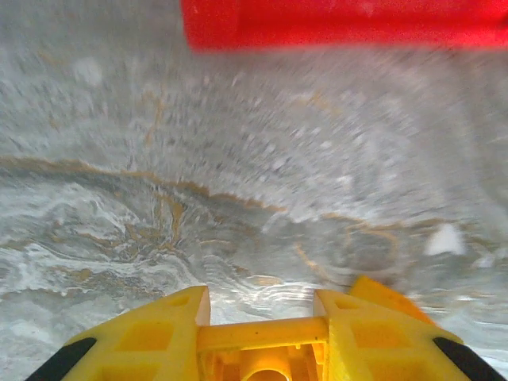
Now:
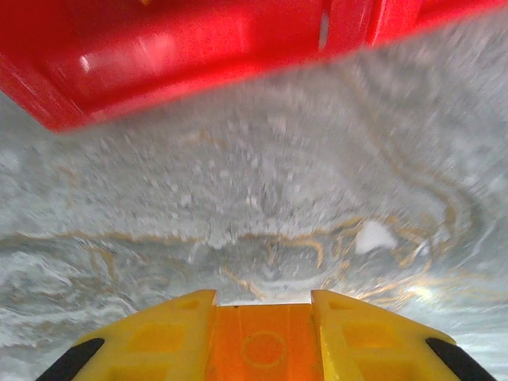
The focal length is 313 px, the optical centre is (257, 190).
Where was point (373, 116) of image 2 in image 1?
[481, 120]
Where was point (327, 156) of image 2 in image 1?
[428, 150]
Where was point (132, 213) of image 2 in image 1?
[217, 166]
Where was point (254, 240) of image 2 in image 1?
[335, 221]
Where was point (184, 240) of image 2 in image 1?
[265, 206]
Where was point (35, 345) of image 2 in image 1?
[64, 294]
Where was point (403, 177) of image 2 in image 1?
[489, 188]
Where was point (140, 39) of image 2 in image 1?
out of view
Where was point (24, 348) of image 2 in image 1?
[50, 295]
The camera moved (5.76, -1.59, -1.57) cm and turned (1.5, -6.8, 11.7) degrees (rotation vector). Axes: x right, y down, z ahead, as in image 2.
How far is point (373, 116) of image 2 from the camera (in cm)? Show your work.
In image 1: (481, 120)
Lens distortion: small
With the camera's turn undone = (481, 120) rotated by (-1.5, 6.8, -11.7) degrees = (520, 70)
Disparity in x = 520 - 373 = 147 px
Pixels from centre = 520 - 257 = 263 px
Depth = (focal length * move right - pixels from centre * move ahead) / disparity = (313 * 5.76 - 263 * (-1.57)) / 147 = (1802.88 - (-412.91)) / 147 = 2215.79 / 147 = 15.1 cm
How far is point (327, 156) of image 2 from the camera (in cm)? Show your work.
In image 1: (428, 150)
Lens distortion: small
With the camera's turn undone = (428, 150) rotated by (-1.5, 6.8, -11.7) degrees = (467, 115)
Disparity in x = 467 - 327 = 140 px
Pixels from centre = 467 - 257 = 210 px
Depth = (focal length * move right - pixels from centre * move ahead) / disparity = (313 * 5.76 - 210 * (-1.57)) / 140 = (1802.88 - (-329.7)) / 140 = 2132.58 / 140 = 15.2 cm
